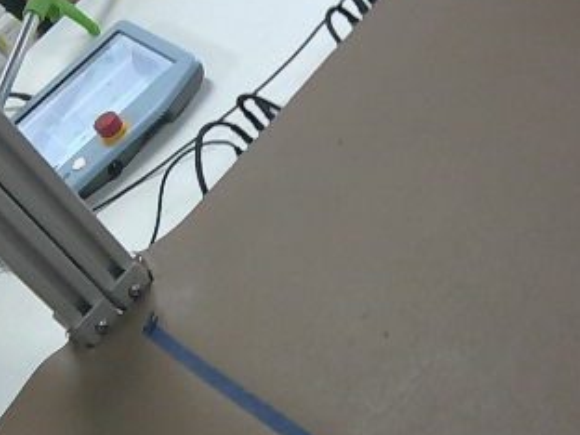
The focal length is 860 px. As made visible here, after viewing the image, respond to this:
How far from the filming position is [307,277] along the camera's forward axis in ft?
1.790

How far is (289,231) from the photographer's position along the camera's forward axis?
583 mm

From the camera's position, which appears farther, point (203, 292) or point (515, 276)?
point (203, 292)

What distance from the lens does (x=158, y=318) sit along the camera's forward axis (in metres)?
0.582

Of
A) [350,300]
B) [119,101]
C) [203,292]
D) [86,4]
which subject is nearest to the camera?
[350,300]

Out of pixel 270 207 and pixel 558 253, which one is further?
pixel 270 207

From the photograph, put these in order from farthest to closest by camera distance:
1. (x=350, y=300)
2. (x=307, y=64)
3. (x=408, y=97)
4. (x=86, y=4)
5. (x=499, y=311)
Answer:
(x=86, y=4), (x=307, y=64), (x=408, y=97), (x=350, y=300), (x=499, y=311)

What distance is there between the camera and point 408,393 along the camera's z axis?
45.6 cm

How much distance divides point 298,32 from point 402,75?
32.9 cm

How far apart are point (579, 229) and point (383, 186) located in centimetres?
13.6

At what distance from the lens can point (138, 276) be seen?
594mm

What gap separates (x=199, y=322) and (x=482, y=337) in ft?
0.626

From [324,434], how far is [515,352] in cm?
10.9

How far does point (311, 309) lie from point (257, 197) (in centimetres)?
12.2

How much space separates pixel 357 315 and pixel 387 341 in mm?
29

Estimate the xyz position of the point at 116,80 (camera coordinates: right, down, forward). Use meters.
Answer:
(-0.202, -0.159, 1.004)

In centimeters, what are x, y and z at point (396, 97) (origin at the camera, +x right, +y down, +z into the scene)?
(7.7, -8.7, 62.5)

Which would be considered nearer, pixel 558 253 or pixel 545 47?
pixel 558 253

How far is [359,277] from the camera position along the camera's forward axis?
525 millimetres

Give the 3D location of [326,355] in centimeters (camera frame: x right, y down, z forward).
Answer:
(2.1, 8.0, 49.7)

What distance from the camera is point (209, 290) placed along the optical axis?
1.898 ft

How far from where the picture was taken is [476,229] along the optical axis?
0.510 meters

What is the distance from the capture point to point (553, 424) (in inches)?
16.10
